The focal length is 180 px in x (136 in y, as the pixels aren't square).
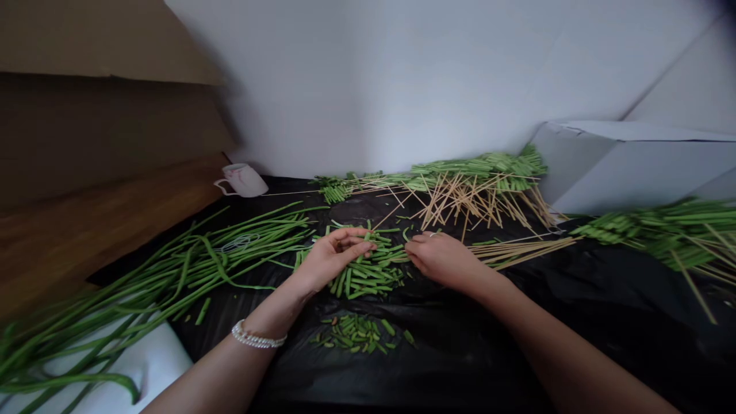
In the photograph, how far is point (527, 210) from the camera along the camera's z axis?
0.439 meters

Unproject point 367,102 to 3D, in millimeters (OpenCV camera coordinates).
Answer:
(-21, -433, 547)

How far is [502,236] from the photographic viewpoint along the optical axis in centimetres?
38.0

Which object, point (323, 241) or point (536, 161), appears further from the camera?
point (536, 161)

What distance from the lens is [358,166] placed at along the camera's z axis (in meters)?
0.627

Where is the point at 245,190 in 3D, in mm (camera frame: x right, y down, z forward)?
(-394, -79, 547)

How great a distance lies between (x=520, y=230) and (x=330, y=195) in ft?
1.596

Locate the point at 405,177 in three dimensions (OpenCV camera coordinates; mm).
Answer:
(96, -129, 552)

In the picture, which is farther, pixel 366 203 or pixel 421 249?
pixel 366 203

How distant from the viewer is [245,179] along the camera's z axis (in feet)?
1.738

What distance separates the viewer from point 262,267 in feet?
1.121

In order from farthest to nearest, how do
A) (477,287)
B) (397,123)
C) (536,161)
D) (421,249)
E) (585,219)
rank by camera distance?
1. (397,123)
2. (536,161)
3. (585,219)
4. (421,249)
5. (477,287)

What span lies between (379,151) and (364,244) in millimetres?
474

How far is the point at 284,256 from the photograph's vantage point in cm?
36.3

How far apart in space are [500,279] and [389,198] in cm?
36.8

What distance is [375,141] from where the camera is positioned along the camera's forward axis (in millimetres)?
595

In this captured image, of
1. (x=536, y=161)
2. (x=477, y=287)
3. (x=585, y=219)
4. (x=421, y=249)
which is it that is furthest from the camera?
(x=536, y=161)

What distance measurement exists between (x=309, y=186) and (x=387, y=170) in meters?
0.278

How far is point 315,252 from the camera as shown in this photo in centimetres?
24.6

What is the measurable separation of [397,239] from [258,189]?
0.484 metres

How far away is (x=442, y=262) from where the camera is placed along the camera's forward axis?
0.747ft

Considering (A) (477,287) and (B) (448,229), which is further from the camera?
(B) (448,229)

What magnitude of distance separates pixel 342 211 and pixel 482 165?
1.265 feet
